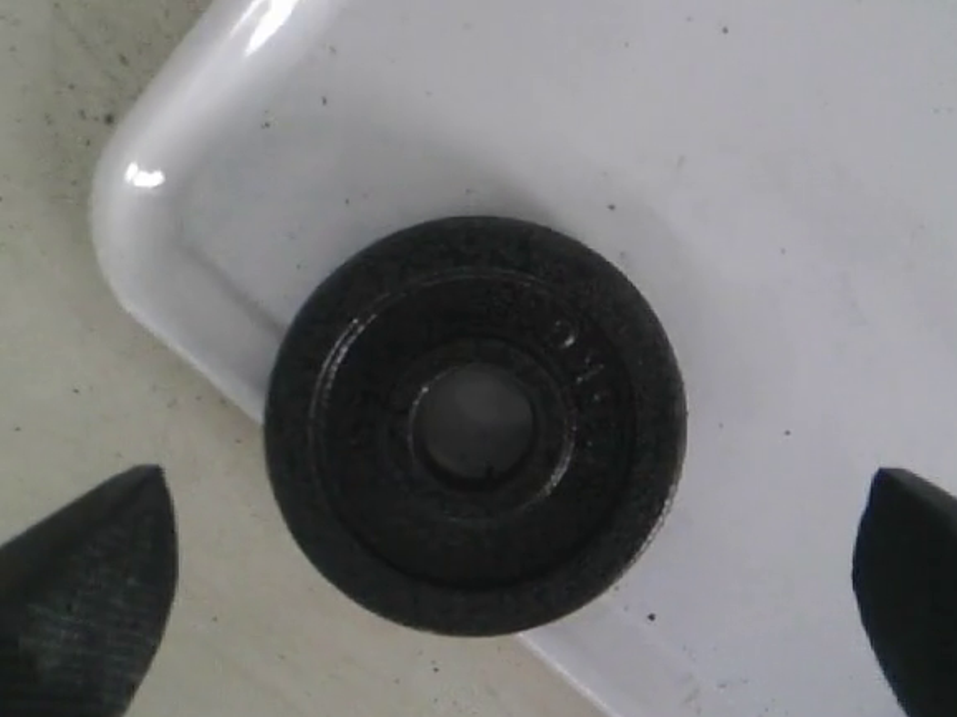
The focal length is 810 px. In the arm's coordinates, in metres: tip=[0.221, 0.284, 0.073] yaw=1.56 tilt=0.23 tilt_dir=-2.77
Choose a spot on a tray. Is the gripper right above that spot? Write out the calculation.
Tray: at (797, 159)
Where the gripper would land: (544, 412)
Error right in the image ~ 0.055 m
Error up in the image ~ 0.058 m
Image right, in the arm's axes = (cos(yaw), sin(yaw)) = (cos(1.56), sin(1.56)) = (0.011, 1.000)
Image up, in the arm's axes = (-sin(yaw), cos(yaw)) = (-1.000, 0.011)
Move = error right * image right + error up * image up = 0.055 * (0.011, 1.000) + 0.058 * (-1.000, 0.011) = (-0.057, 0.056) m
New position = tip + move = (0.221, 0.284) + (-0.057, 0.056) = (0.164, 0.340) m
Length of the move = sqrt((-0.057)**2 + 0.056**2) = 0.080 m
Lined up (within 0.02 m)? 0.080 >= 0.02, so no
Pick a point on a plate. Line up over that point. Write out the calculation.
Plate: at (474, 424)
Where the gripper would land: (544, 412)
Error right in the image ~ -0.017 m
Error up in the image ~ -0.006 m
Image right, in the arm's axes = (cos(yaw), sin(yaw)) = (cos(1.56), sin(1.56)) = (0.011, 1.000)
Image up, in the arm's axes = (-sin(yaw), cos(yaw)) = (-1.000, 0.011)
Move = error right * image right + error up * image up = -0.017 * (0.011, 1.000) + (-0.006) * (-1.000, 0.011) = (0.006, -0.017) m
New position = tip + move = (0.221, 0.284) + (0.006, -0.017) = (0.227, 0.267) m
Length of the move = sqrt(0.006**2 + (-0.017)**2) = 0.018 m
Lined up to begin with (within 0.02 m)? 0.018 < 0.02, so yes
